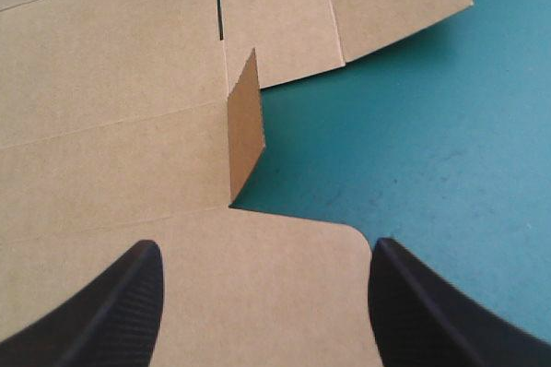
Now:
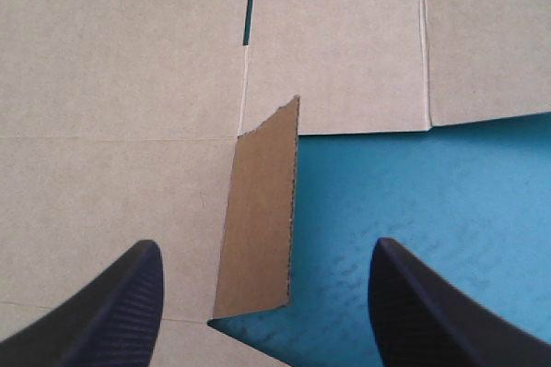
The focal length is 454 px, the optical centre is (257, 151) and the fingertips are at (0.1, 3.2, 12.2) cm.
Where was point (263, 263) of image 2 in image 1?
[251, 143]
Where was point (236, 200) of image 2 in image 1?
[232, 131]
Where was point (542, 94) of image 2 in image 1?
[402, 27]
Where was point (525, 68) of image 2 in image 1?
[391, 15]
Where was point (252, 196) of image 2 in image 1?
[240, 119]
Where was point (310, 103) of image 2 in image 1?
[270, 66]
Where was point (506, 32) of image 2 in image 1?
out of view
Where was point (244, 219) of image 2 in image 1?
[238, 134]
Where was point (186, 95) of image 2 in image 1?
[188, 79]
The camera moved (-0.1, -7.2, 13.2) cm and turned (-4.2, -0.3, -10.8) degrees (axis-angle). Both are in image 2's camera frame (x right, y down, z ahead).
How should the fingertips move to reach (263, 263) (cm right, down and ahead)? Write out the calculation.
In image 1: (251, 143)
Lens distortion: small
Corrected for the turn = (251, 143) rotated by (4.2, 0.3, 10.8) degrees = (258, 109)
Parallax in y = 109 − 263 = -154 px
Pixels from centre = 109 − 151 = -42 px
Depth = (focal length × move down − pixels from centre × move ahead) / parallax = (454 × (-7.2) − (-42) × 13.2) / (-154) = (-3268.8 − (-554.4)) / (-154) = -2714.4 / (-154) = 17.6 cm
Right of the camera = (x − centre x) × depth / focal length = (263 − 257) × 17.6 / 454 = 0.2 cm
Down from the camera = (y − centre y) × depth / focal length = (263 − 151) × 17.6 / 454 = 4.3 cm
Offset = (right, down, depth) − fingertips = (0.2, 4.3, 17.6) − (0.1, 3.2, 12.2) = (0.1, 1.1, 5.4) cm
Between the fingers? no
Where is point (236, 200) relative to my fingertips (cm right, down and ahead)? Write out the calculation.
In image 1: (232, 131)
Lens distortion: small
Corrected for the turn = (232, 131) rotated by (4.2, 0.3, 10.8) degrees = (242, 94)
Parallax in y = 94 − 200 = -106 px
Pixels from centre = 94 − 151 = -57 px
Depth = (focal length × move down − pixels from centre × move ahead) / parallax = (454 × (-7.2) − (-57) × 13.2) / (-106) = (-3268.8 − (-752.4)) / (-106) = -2516.4 / (-106) = 23.7 cm
Right of the camera = (x − centre x) × depth / focal length = (236 − 257) × 23.7 / 454 = -1.1 cm
Down from the camera = (y − centre y) × depth / focal length = (200 − 151) × 23.7 / 454 = 2.6 cm
Offset = (right, down, depth) − fingertips = (-1.1, 2.6, 23.7) − (0.1, 3.2, 12.2) = (-1.2, -0.6, 11.5) cm
Between the fingers? no
